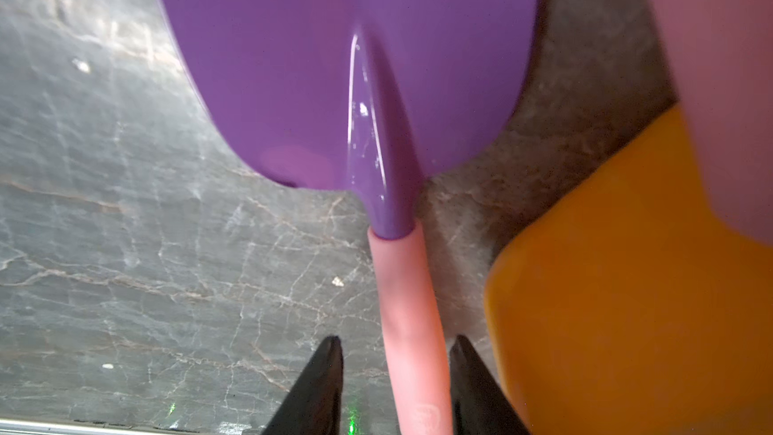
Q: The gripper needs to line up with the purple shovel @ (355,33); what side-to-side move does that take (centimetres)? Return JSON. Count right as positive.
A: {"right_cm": -0.9}
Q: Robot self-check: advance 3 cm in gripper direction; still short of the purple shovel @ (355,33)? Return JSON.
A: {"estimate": false}
